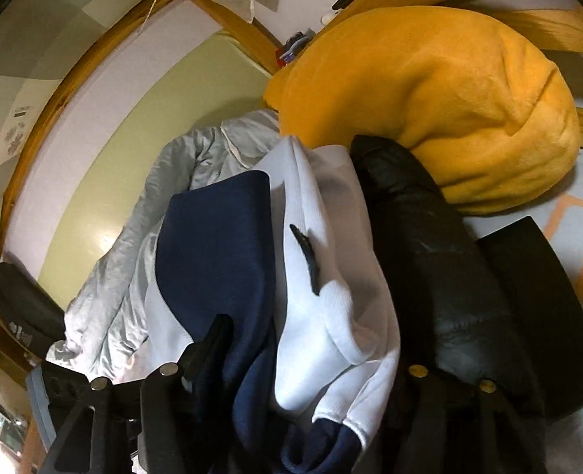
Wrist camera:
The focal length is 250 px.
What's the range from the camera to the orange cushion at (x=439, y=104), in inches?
4.5 inches from the camera.
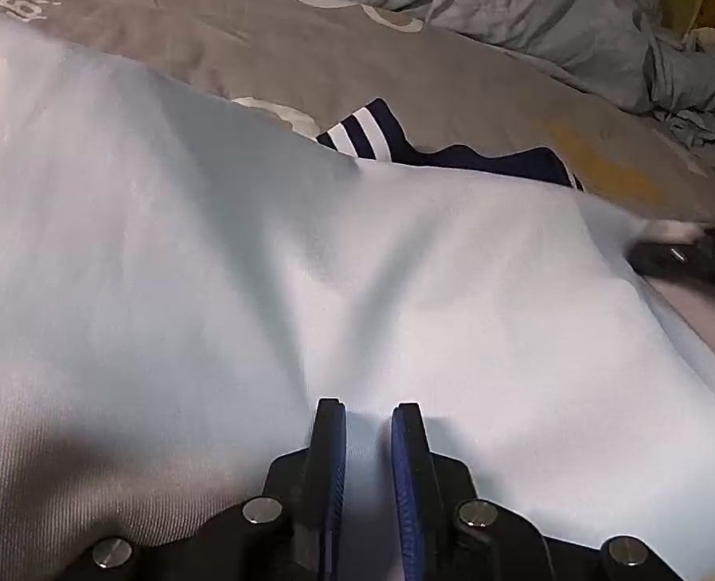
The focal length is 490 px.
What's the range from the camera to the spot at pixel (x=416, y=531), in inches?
2.9 inches from the camera.
